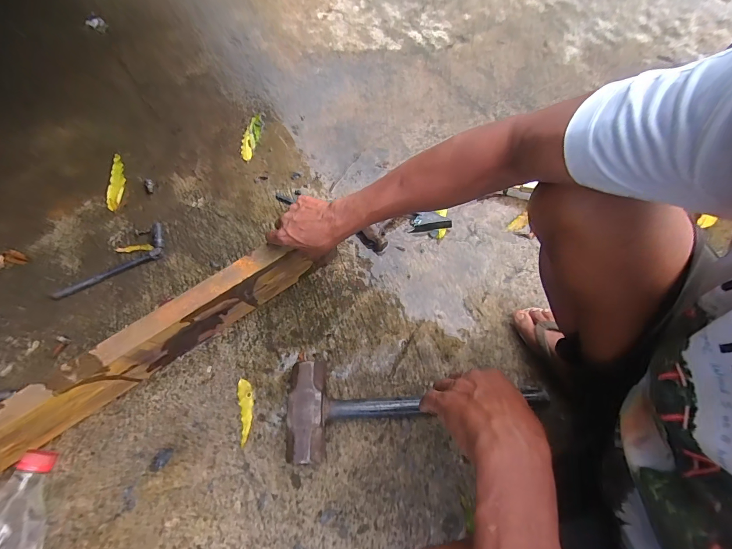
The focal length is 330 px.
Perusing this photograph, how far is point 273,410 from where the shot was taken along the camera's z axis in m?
0.60

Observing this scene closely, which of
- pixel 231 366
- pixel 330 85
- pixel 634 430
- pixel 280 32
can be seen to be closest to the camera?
pixel 634 430

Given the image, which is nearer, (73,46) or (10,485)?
(10,485)

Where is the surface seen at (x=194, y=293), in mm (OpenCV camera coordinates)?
(-272, 30, 531)

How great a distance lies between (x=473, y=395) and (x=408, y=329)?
1.170 ft

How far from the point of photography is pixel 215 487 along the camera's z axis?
0.55 m

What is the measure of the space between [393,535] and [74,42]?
63.32 inches

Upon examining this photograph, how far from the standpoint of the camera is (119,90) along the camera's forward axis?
37.95 inches

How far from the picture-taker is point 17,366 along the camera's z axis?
635 mm

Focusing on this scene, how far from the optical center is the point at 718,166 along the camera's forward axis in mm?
204

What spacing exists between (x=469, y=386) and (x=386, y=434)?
32.3cm

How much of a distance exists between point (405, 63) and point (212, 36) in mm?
622

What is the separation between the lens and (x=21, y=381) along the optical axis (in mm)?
621

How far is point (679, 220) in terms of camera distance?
28.6 cm

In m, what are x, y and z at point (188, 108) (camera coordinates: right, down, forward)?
(-0.495, -0.463, 0.932)

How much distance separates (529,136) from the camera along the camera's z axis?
0.32 meters

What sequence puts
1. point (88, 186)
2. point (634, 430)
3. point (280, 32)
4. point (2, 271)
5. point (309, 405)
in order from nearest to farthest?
point (634, 430) < point (309, 405) < point (2, 271) < point (88, 186) < point (280, 32)

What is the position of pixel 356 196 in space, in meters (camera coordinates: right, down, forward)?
(-0.012, -0.105, 0.451)

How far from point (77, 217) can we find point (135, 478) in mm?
602

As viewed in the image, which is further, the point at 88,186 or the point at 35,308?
the point at 88,186

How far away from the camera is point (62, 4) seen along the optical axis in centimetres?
117.0

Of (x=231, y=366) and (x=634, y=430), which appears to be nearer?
(x=634, y=430)

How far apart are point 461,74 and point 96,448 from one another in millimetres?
1218
